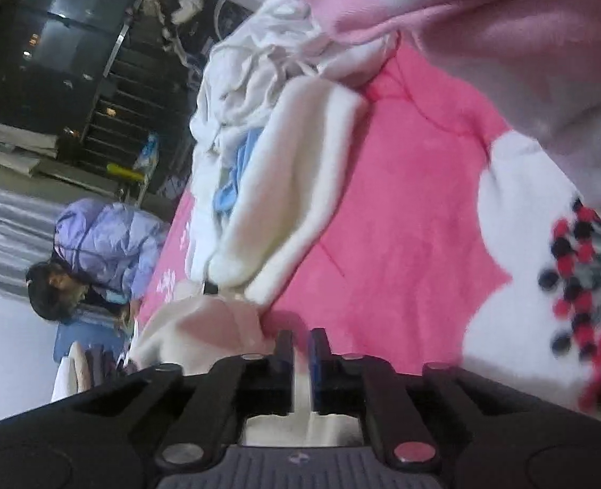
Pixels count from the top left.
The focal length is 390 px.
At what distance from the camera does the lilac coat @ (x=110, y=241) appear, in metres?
about 1.168 metres
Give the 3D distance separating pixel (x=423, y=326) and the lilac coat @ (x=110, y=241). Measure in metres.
about 1.169 metres
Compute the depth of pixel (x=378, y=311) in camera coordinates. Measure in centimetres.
about 25.2 centimetres
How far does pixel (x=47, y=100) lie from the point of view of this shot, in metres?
about 2.614 metres
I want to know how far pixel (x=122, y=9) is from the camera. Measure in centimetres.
about 249.7 centimetres
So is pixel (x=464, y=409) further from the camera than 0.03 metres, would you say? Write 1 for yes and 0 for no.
1
